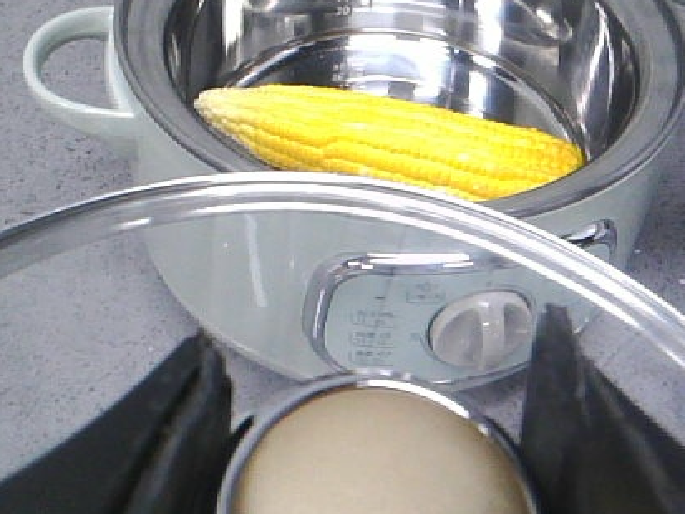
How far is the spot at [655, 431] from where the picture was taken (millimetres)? 92 mm
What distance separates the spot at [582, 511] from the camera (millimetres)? 96 mm
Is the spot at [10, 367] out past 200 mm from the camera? yes
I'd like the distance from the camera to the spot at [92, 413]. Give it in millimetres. 368 mm
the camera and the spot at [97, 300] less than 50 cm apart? yes
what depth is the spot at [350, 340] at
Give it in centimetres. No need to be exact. 29 cm
